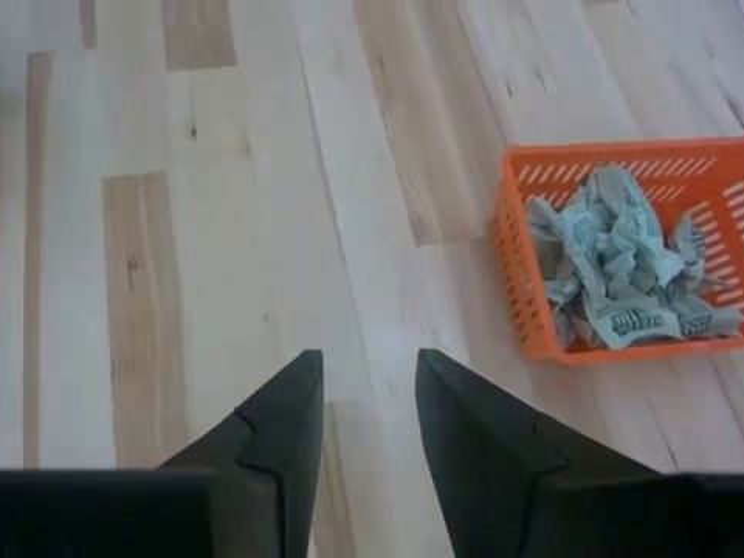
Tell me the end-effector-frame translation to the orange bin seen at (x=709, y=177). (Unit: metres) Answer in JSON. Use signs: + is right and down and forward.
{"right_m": 0.215, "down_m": -0.011, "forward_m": 0.200}
